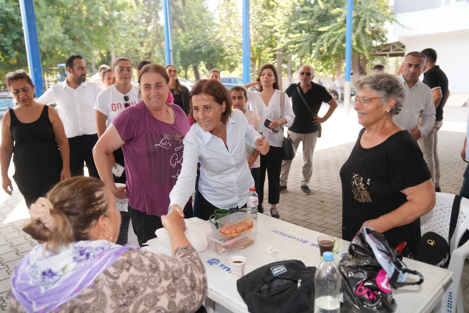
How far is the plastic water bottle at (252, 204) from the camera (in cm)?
246.1
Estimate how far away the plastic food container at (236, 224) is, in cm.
216.2
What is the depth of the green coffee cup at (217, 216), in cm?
228.5
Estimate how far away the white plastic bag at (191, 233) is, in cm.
209.8
